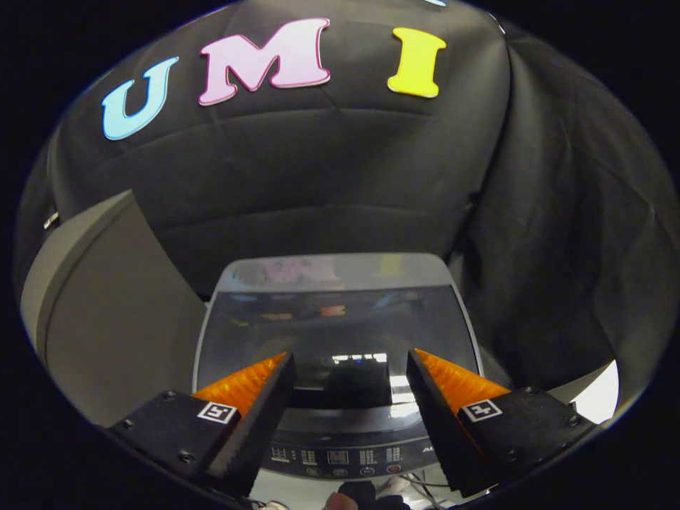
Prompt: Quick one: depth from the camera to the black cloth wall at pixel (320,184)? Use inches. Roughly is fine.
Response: 23 in

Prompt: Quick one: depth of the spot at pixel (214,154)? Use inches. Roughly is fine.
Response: 19 in

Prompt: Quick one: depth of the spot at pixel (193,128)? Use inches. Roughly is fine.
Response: 16 in

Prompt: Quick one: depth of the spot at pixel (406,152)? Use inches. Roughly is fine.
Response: 21 in

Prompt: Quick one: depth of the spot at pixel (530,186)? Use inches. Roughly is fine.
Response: 20 in

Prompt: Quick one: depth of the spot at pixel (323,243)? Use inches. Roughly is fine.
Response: 28 in

